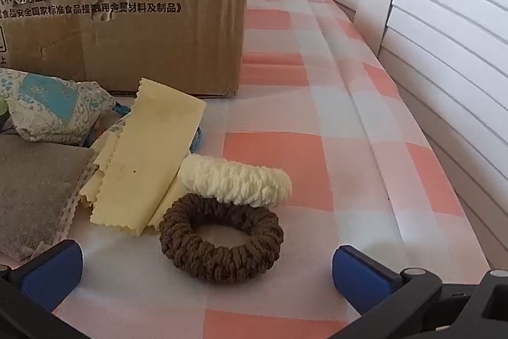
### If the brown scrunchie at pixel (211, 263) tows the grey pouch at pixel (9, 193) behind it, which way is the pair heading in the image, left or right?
right

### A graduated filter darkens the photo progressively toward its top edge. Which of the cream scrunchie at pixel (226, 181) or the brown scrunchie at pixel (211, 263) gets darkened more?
the cream scrunchie

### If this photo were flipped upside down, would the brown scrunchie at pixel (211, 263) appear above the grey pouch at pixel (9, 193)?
yes

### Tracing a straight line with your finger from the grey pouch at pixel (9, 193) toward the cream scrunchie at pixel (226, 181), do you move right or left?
right

